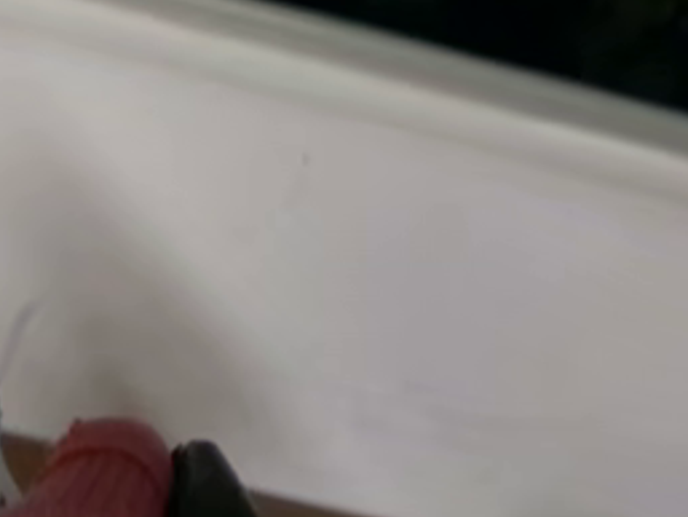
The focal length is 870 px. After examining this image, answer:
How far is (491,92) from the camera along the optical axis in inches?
18.24

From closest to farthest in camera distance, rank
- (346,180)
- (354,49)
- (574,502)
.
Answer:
(354,49), (346,180), (574,502)

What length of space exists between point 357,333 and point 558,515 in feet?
0.830

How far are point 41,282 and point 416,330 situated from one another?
0.235 metres

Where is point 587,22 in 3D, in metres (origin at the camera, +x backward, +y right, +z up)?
(-0.475, 0.123, 0.123)

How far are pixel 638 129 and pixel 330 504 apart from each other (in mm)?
375

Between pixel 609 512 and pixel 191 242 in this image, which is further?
pixel 609 512

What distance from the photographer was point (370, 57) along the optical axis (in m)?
0.447

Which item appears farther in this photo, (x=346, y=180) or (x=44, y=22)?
(x=346, y=180)

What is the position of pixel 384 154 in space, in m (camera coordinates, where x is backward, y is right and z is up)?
(-0.468, 0.019, 0.055)

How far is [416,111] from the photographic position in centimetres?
45.2

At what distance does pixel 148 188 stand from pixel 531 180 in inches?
8.06

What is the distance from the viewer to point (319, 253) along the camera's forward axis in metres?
0.516

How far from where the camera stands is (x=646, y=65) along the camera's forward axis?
49.6 cm

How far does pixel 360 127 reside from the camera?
45.6 cm

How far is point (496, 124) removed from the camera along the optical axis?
1.512 feet

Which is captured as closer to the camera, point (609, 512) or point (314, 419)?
point (314, 419)

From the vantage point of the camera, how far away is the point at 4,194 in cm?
47.6

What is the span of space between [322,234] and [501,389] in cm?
17.9

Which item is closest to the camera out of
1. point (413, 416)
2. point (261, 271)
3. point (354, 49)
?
point (354, 49)

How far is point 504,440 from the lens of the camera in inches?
25.38

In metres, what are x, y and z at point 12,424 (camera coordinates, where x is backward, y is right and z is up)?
(-0.633, -0.249, -0.127)

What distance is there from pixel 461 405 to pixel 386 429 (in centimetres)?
5.5
